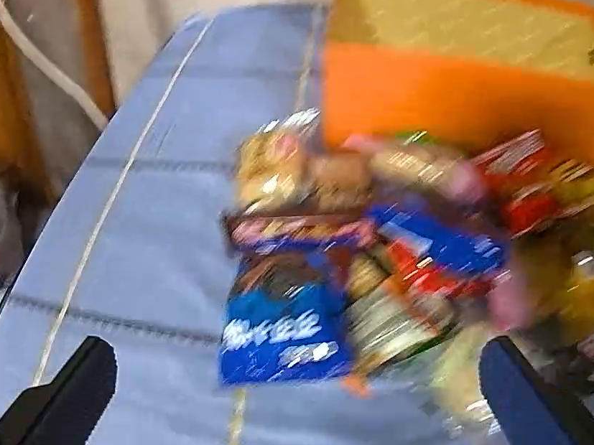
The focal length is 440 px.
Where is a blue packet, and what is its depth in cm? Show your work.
Position in the image: (285, 329)
Opposite edges: (227, 320), (342, 314)
Apparent size = √((342 − 227)² + (320 − 314)²) = 115 px
True size ≈ 7.0 cm
Depth = focal length × true size / apparent size = 440 × 7.0 / 115 = 26.8 cm
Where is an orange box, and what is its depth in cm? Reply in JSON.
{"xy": [472, 64], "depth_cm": 30.1}
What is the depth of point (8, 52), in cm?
49.9
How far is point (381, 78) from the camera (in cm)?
32.6
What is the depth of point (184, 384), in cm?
26.2
